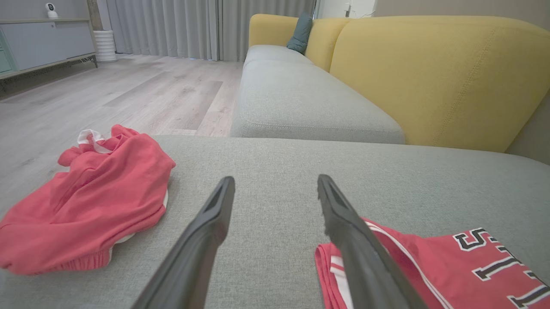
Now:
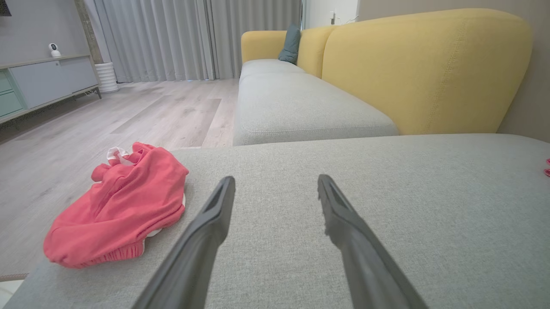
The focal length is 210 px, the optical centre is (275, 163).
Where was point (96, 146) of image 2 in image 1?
[85, 118]
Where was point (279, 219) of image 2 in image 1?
[275, 235]
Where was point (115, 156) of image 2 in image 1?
[88, 140]
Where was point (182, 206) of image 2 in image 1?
[162, 207]
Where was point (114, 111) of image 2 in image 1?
[110, 83]
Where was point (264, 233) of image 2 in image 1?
[255, 251]
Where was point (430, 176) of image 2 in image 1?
[445, 198]
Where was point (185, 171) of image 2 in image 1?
[171, 165]
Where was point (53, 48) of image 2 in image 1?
[50, 8]
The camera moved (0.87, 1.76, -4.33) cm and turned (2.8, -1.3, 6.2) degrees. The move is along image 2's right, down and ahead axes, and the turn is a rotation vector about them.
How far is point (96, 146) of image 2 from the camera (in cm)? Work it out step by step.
In image 1: (85, 118)
Lens distortion: too large to triangulate
Depth ≈ 133.4 cm
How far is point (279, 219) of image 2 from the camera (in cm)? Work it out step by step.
In image 1: (275, 235)
Lens distortion: small
With the camera's turn undone = (275, 235) rotated by (-2.8, 1.3, -6.2) degrees = (288, 246)
Disparity in y = 246 − 219 = 27 px
Pixels from centre = 246 − 163 = 83 px
Depth = (focal length × move down − pixels from centre × move ahead) ÷ disparity = (210 × 1.76 − 83 × (-4.33)) ÷ 27 = (369.6 − (-359.39)) ÷ 27 = 728.99 ÷ 27 = 27.0 cm
